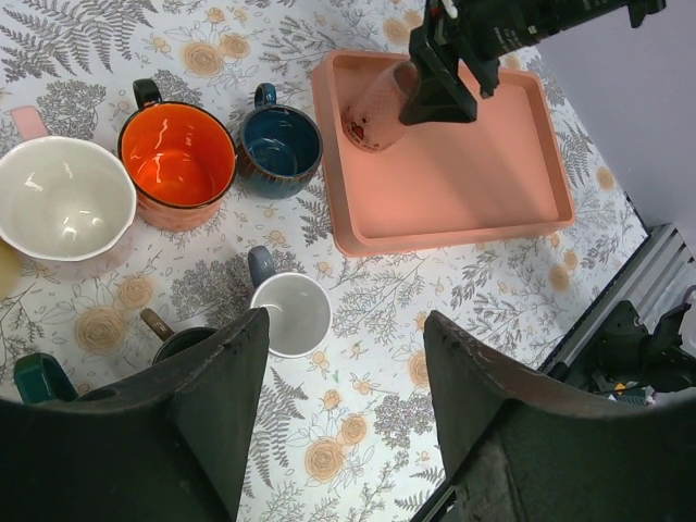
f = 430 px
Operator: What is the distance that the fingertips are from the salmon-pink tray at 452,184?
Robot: About 16.4 inches.
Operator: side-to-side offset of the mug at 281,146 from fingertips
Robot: Left 2.8 inches.
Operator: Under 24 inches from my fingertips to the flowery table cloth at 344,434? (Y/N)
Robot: Y.
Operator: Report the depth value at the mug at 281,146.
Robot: About 17.6 inches.
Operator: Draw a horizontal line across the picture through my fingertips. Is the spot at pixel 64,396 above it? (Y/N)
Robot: N.
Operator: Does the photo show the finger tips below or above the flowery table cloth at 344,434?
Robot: Above.
